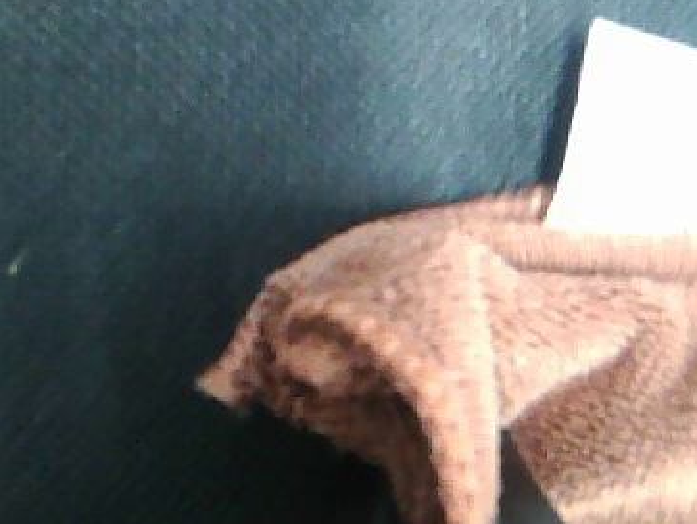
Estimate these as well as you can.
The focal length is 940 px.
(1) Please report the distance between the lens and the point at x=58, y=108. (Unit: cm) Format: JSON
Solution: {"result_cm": 10.9}
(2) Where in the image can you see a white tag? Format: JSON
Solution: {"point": [646, 129]}
